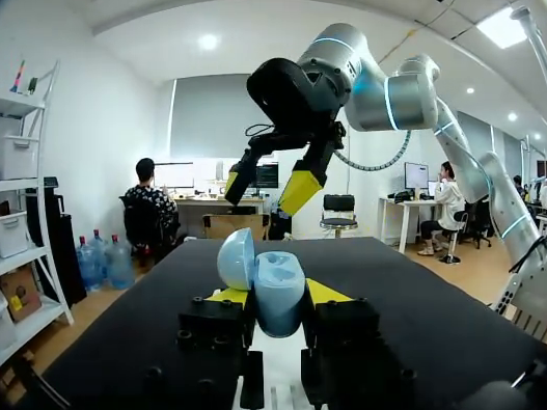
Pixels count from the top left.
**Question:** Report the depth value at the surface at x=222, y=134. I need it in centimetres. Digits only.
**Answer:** 278

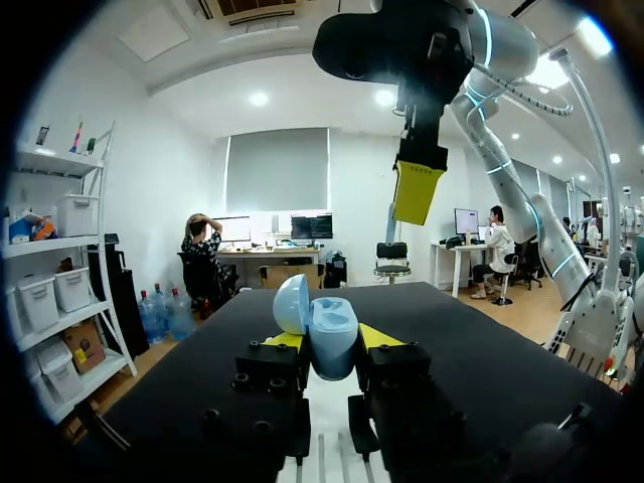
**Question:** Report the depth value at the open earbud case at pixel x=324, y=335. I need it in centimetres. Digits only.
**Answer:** 10

